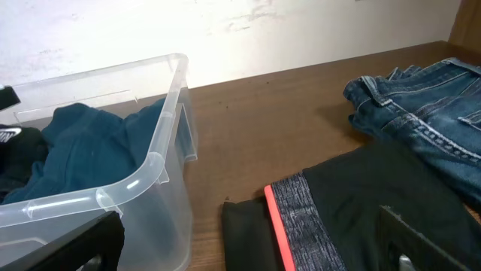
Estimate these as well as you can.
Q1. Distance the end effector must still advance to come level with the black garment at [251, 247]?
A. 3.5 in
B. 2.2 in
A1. A. 3.5 in

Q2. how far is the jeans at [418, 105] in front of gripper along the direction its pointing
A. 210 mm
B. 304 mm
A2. A. 210 mm

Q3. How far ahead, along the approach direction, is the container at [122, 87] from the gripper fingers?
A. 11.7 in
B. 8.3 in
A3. A. 11.7 in

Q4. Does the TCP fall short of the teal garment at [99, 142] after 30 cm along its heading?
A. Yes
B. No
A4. B. No

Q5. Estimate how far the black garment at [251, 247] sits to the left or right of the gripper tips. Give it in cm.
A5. Right by 1.1 cm.

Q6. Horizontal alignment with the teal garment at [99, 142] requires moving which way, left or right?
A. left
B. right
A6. A. left

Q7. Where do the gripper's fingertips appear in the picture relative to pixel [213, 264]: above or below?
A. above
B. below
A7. A. above

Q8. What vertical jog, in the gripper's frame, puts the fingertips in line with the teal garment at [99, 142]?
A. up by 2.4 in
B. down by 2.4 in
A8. B. down by 2.4 in

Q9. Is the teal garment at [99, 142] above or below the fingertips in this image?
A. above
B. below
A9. A. above

